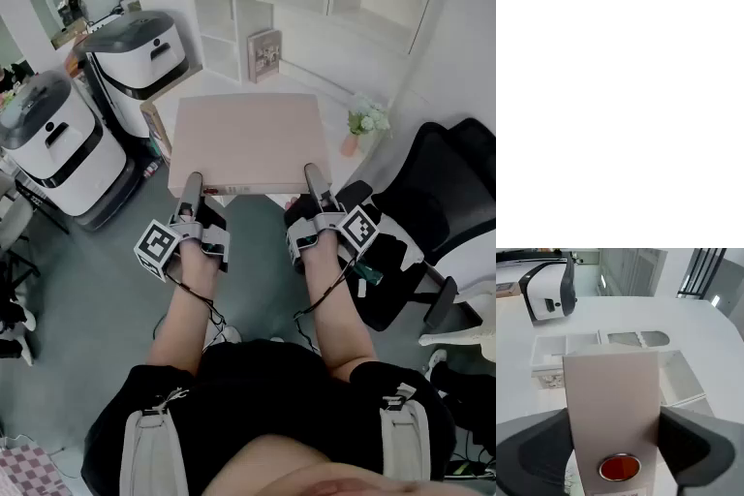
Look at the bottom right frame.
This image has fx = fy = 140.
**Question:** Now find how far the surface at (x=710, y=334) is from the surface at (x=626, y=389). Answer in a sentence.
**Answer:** A string stretched from the surface at (x=626, y=389) to the surface at (x=710, y=334) would measure 224.7 centimetres.

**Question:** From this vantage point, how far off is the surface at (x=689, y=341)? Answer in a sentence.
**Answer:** The depth of the surface at (x=689, y=341) is 162.3 centimetres.

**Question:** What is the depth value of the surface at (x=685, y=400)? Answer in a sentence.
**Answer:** The estimated depth of the surface at (x=685, y=400) from the camera is 90.1 centimetres.

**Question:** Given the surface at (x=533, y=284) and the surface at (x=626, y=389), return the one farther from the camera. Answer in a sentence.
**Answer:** Ranking the surface at (x=533, y=284) and the surface at (x=626, y=389) by depth, the farther comes out as the surface at (x=533, y=284).

